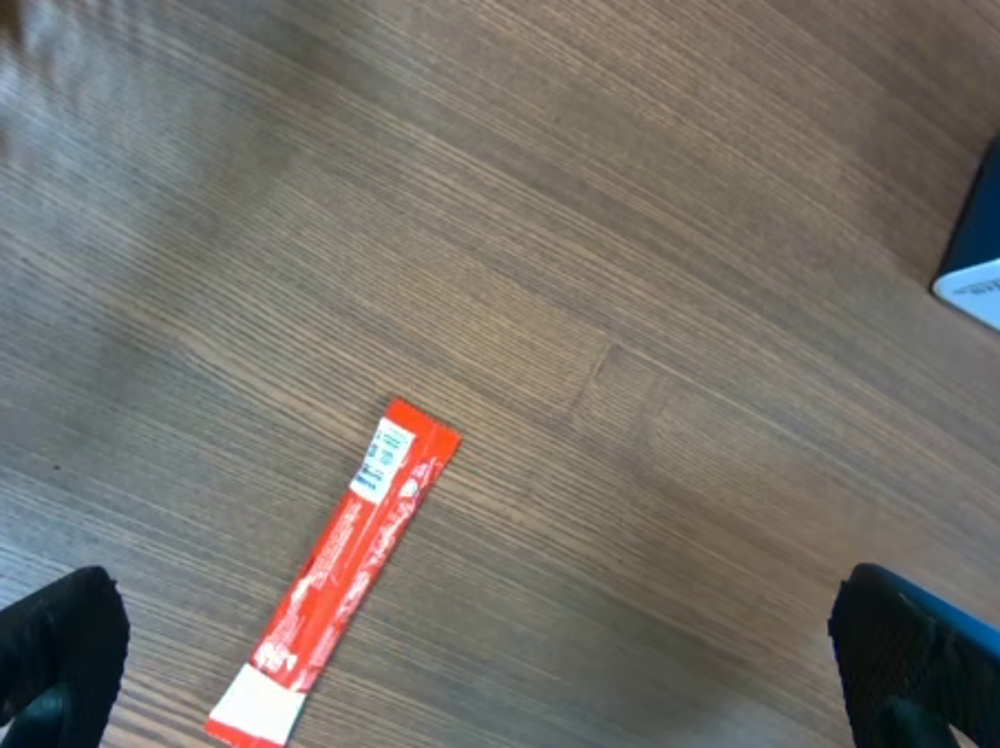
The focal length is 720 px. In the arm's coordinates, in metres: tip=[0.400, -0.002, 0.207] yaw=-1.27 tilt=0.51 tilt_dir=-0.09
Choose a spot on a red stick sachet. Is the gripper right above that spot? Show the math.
Red stick sachet: pixel (416, 442)
Going straight down, the gripper lands at: (370, 435)
Error right in the image ≈ 0.019 m
Error up in the image ≈ -0.003 m
Image right, in the arm's axes = (cos(yaw), sin(yaw)) = (cos(-1.27), sin(-1.27)) = (0.296, -0.955)
Image up, in the arm's axes = (-sin(yaw), cos(yaw)) = (0.955, 0.296)
Move = error right * image right + error up * image up = 0.019 * (0.296, -0.955) + (-0.003) * (0.955, 0.296) = (0.003, -0.019) m
Goal = tip + move = (0.400, -0.002) + (0.003, -0.019) = (0.403, -0.021) m
Distance to move = sqrt(0.003^2 + (-0.019)^2) = 0.019 m
Lined up (within 0.02 m)? 0.019 < 0.02, so yes
